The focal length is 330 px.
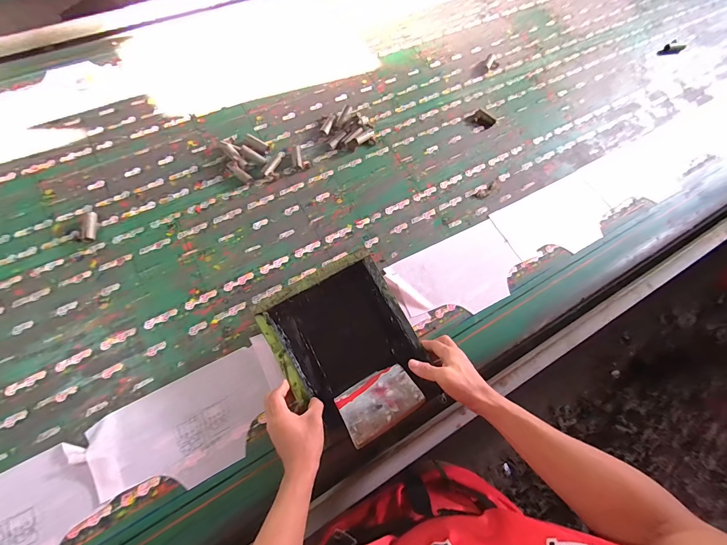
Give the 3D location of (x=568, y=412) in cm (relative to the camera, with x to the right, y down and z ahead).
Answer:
(87.3, 59.9, 142.3)

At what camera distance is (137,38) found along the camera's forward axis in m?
0.88

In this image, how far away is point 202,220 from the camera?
0.71m

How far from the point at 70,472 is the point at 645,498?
0.78 metres

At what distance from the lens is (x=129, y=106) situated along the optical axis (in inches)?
32.37

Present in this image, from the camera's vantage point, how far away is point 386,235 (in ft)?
2.40

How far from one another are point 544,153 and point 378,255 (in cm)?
52.3

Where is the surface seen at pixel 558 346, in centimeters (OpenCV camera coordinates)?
(38.3, 14.6, 65.5)

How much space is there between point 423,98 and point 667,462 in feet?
3.86

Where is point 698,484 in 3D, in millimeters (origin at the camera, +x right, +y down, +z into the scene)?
(786, 497, 783)

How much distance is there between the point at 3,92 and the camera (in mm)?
831

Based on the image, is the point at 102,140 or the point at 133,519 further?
the point at 102,140

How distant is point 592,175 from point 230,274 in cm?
87.0

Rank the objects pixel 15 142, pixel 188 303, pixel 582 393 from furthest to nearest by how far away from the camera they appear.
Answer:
pixel 582 393 > pixel 15 142 > pixel 188 303

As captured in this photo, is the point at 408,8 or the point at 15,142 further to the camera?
the point at 408,8

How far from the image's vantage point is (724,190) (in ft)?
2.72

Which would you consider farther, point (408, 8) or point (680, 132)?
point (408, 8)

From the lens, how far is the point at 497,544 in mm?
359

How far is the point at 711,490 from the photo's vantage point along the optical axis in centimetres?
74.6

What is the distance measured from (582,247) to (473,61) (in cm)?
62.3

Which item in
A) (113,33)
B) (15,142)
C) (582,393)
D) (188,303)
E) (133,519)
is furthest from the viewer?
(582,393)

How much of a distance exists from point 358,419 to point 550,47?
118.2 cm

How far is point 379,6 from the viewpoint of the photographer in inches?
40.21
